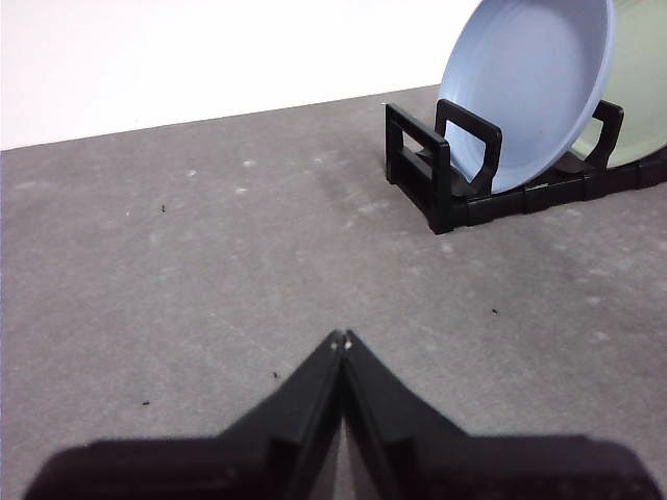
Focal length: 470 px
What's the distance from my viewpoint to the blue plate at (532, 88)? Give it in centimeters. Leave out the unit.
40
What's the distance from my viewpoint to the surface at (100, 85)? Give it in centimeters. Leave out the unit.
64
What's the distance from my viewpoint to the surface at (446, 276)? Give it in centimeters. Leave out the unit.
34
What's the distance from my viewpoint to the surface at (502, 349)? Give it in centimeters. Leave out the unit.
28
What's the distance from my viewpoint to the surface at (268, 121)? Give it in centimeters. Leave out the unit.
67
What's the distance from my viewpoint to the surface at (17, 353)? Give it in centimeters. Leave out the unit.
31
